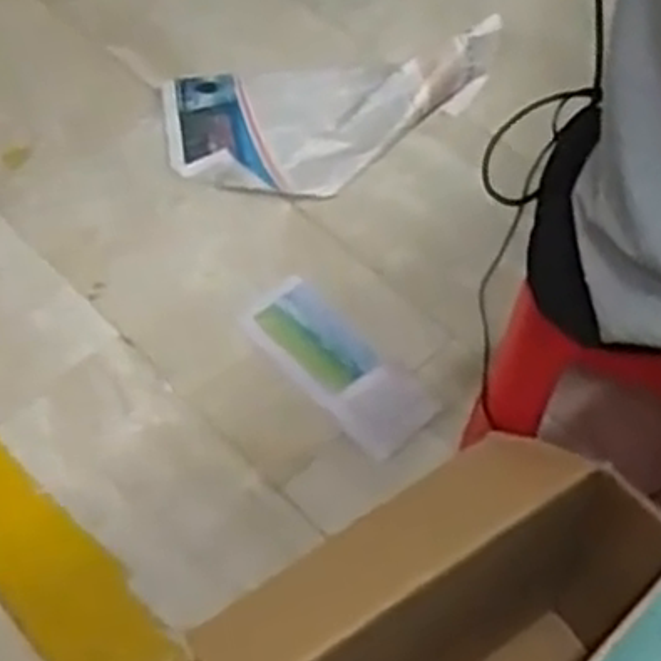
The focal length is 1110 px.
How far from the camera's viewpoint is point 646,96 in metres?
0.697

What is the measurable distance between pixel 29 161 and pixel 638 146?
940mm

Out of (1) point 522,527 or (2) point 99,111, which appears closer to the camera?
(1) point 522,527

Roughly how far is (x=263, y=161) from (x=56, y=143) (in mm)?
273

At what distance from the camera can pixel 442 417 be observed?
1.293 meters

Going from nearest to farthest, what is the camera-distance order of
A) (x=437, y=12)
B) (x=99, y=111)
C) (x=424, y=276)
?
(x=424, y=276) → (x=99, y=111) → (x=437, y=12)

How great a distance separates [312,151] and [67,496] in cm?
57.2

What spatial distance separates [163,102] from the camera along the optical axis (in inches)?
63.02

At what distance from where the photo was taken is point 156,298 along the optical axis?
4.628 feet

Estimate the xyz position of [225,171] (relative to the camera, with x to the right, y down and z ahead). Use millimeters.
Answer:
(-143, -217, 1500)

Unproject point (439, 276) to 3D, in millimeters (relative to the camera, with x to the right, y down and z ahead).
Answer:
(137, -68, 1388)

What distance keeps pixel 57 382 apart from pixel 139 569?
25.8cm

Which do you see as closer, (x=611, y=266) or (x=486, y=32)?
(x=611, y=266)

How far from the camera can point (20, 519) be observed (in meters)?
1.241

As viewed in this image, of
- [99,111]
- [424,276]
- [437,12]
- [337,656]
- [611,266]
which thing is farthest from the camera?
[437,12]

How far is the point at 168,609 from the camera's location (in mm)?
1191

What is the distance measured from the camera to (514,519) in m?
0.888

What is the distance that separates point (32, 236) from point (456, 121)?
65.1 centimetres

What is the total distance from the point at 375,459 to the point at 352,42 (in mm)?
785

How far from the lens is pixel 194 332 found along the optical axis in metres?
1.379

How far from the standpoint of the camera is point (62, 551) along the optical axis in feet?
4.019

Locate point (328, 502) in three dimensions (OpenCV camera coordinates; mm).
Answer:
(-1, 190, 1257)

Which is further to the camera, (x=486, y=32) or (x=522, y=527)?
(x=486, y=32)
